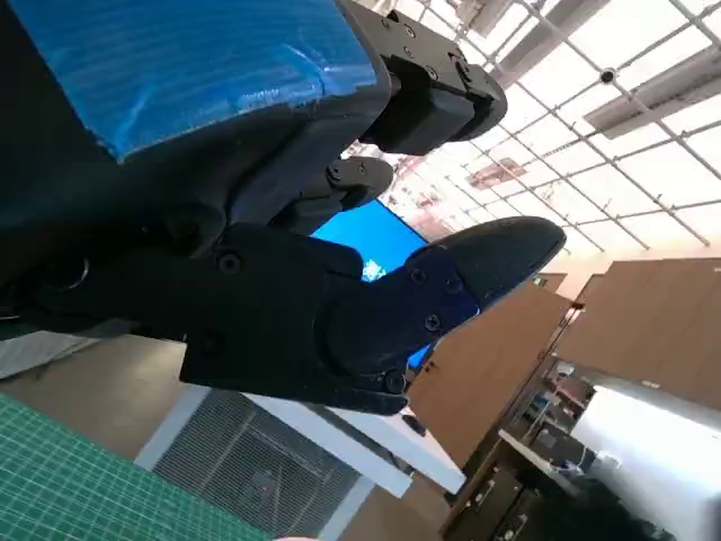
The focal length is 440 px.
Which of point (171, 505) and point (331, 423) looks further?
point (331, 423)

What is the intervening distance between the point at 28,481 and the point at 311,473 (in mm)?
866

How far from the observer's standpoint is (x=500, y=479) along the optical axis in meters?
2.384

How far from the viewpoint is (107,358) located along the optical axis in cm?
180.2

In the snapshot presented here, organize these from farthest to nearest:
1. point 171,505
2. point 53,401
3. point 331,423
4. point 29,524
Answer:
1. point 53,401
2. point 331,423
3. point 171,505
4. point 29,524

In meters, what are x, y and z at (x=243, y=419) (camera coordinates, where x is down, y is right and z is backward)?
(0.363, -0.285, -1.092)

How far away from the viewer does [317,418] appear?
0.956 m

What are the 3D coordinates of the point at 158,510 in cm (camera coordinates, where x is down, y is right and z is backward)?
(18.4, -15.6, -34.1)

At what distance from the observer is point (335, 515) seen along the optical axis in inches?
41.32

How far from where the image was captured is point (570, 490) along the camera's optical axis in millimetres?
2056

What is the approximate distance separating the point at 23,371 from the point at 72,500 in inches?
55.91

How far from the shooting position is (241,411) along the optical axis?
1.094 m

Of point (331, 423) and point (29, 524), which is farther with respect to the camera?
point (331, 423)

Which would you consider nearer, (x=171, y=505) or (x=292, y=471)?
(x=171, y=505)

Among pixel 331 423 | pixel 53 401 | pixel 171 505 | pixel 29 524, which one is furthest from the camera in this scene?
pixel 53 401

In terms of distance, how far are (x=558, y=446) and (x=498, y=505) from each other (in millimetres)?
485

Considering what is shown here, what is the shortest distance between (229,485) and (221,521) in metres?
0.770

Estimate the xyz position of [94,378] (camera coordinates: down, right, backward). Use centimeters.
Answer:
(38.6, -97.6, -161.5)

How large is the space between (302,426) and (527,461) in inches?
73.20

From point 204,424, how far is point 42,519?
87.2 cm

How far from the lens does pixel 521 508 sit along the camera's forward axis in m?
2.177

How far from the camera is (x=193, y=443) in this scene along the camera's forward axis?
1077 millimetres

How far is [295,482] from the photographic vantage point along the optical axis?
1064mm
